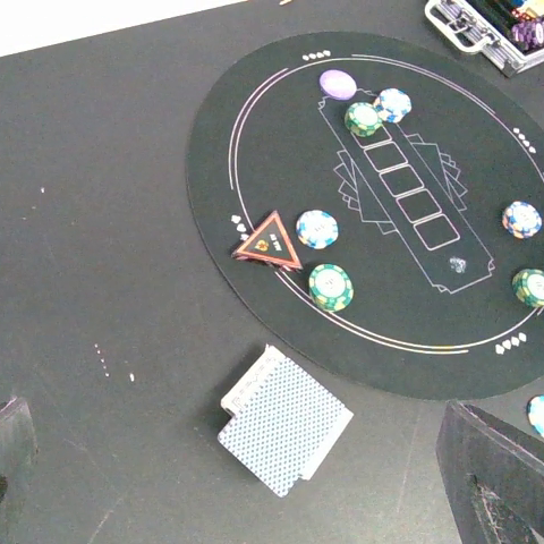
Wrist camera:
Using the purple disc as the origin, is the red triangle up or down along the image's vertical axis? Answer in JSON.
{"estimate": "down"}
To put the green chip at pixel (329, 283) at the purple disc, which way in the frame must it move? Answer with up or down. Answer in JSON.
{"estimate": "up"}
Is the green chip narrow enough to fit in a gripper that opens to 3 cm? Answer in JSON.
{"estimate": false}
